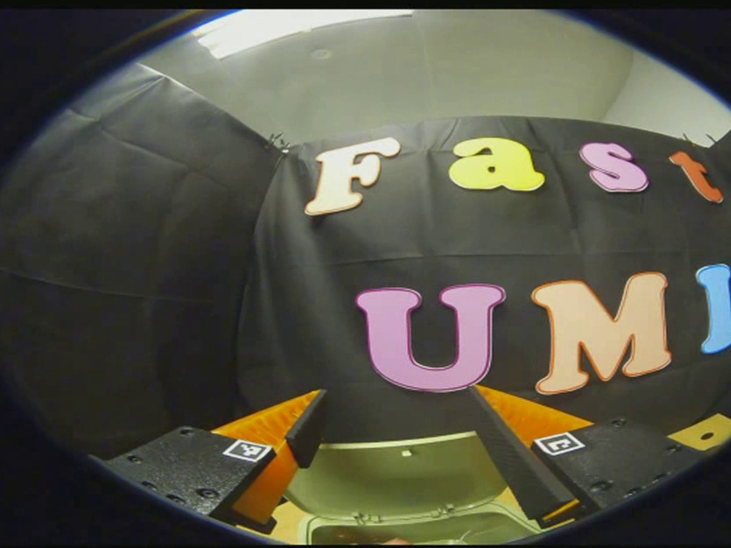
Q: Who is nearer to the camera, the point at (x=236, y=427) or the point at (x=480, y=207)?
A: That's the point at (x=236, y=427).
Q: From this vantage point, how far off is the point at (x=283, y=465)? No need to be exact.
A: Maybe 8 cm.
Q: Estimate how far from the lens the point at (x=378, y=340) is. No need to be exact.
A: I'd estimate 60 cm.
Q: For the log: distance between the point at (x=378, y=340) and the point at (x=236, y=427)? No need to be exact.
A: Just about 52 cm.
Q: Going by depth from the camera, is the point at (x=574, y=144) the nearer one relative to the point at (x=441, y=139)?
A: yep
